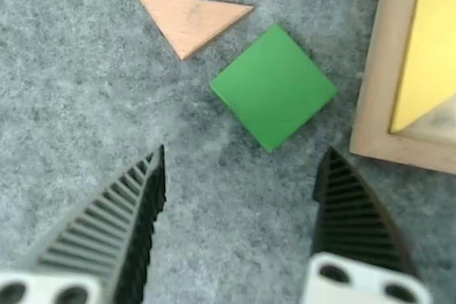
Width of the green square please. 3.5 cm
How far is the tan triangle from me, looking through this camera? 14.8 cm
How far does the green square at [274, 85] sit from the tan triangle at [190, 19]? 4.3 cm
